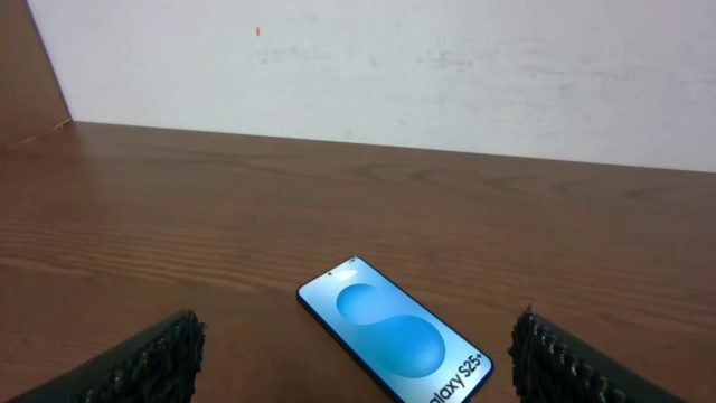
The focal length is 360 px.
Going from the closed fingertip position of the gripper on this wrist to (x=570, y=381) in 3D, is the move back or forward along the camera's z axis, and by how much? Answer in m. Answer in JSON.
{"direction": "back", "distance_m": 0.024}

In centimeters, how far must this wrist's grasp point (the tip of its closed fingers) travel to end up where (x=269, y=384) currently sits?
19.1

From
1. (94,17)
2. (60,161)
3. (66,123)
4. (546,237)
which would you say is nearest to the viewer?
(546,237)

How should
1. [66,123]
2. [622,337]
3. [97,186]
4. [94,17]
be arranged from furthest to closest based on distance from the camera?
1. [66,123]
2. [94,17]
3. [97,186]
4. [622,337]

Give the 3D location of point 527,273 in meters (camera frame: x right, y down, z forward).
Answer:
(0.166, 0.071, 0.361)

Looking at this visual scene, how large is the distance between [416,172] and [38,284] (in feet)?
1.44

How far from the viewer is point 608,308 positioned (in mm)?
327

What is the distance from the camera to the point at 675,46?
50.4 cm

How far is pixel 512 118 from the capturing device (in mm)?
570

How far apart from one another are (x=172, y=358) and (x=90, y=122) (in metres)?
0.72

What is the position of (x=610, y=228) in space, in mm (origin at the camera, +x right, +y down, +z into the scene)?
(303, 32, 438)

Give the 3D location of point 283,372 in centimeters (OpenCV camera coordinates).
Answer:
(-5.5, 12.2, 25.9)

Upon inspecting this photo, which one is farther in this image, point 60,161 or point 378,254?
point 60,161

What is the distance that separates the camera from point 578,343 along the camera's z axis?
0.244 ft

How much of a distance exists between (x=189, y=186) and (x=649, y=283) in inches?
20.88

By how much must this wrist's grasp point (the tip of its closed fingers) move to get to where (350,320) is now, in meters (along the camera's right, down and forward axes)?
(-0.007, 0.061, 0.197)

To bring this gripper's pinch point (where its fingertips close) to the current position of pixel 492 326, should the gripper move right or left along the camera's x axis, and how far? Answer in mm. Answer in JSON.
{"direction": "right", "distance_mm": 111}

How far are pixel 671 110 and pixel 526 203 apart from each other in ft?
0.98

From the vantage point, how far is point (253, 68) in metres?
0.56

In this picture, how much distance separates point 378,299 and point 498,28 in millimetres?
422

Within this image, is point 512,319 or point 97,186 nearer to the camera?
point 512,319

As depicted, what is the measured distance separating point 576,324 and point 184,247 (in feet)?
1.23

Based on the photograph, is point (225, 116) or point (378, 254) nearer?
point (378, 254)

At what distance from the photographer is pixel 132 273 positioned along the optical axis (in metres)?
0.33

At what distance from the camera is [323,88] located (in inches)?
22.40

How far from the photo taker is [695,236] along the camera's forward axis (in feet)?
1.43

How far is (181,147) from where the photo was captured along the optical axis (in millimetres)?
564
